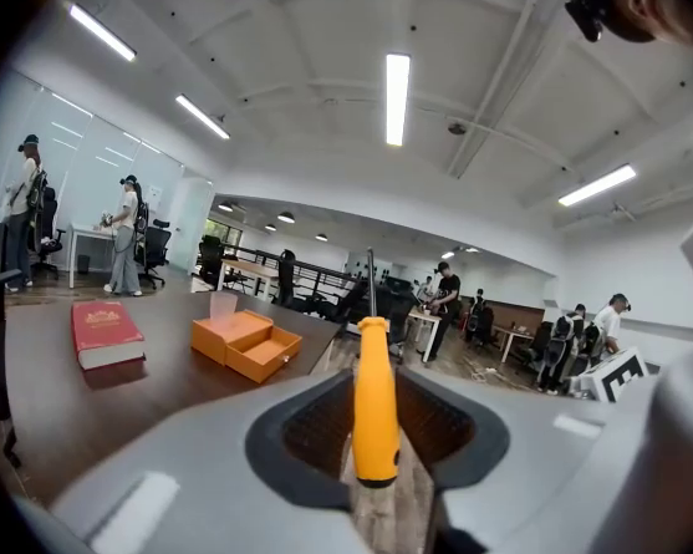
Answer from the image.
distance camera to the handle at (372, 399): 0.10 m.
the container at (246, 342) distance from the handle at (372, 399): 0.55 m.
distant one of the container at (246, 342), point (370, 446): The container at (246, 342).
